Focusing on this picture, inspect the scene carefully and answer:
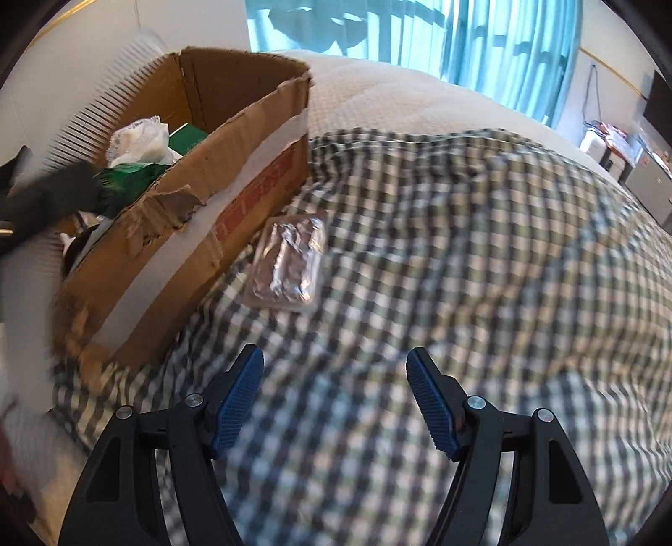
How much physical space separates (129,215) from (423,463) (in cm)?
22.0

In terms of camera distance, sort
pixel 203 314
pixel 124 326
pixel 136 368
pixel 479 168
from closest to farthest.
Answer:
1. pixel 124 326
2. pixel 136 368
3. pixel 479 168
4. pixel 203 314

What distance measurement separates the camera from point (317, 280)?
21.6 cm

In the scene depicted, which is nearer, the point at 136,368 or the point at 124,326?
the point at 124,326

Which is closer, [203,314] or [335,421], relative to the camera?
[335,421]

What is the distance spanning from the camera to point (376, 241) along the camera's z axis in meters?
0.24

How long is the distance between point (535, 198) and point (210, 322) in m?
0.30

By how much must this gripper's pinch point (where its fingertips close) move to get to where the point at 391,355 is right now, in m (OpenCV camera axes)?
(0.040, 0.017, 0.053)

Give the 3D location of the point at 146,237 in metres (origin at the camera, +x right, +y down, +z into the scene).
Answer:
(-0.097, -0.023, 0.106)

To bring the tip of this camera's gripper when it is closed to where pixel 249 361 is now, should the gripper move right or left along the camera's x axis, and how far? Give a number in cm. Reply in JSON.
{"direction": "left", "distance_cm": 3.6}

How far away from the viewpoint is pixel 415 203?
219mm

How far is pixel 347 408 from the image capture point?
0.16 meters

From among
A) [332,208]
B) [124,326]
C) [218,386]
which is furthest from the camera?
[332,208]

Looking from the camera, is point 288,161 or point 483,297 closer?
point 483,297

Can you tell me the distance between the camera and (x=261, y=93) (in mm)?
199

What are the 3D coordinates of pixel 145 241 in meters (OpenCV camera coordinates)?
(-0.098, -0.021, 0.107)

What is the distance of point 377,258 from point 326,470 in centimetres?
16.8

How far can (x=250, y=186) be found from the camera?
188 millimetres

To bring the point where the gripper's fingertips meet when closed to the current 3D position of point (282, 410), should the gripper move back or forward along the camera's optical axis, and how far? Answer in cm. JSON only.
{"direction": "forward", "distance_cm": 3.5}

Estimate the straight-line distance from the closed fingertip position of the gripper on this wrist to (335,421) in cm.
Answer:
6.1

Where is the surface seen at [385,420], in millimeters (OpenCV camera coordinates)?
(33, 93, 154)

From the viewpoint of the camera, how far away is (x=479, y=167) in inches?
7.21

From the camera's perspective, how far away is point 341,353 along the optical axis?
18.6cm

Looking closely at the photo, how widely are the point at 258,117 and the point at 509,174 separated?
0.650 feet

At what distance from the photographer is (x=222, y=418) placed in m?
0.07

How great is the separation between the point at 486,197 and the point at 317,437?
222mm

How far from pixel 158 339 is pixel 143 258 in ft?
0.28
